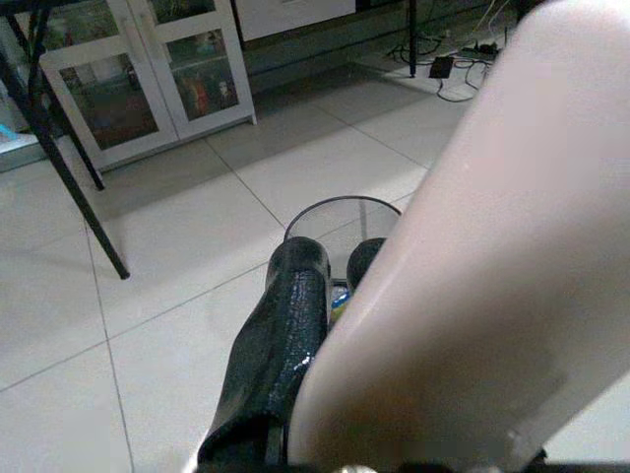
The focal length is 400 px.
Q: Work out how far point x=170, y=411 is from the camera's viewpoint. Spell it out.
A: Thirty inches
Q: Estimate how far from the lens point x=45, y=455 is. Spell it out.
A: Twenty-eight inches
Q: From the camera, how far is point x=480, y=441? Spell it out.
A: Three inches
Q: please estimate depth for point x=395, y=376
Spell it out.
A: Three inches
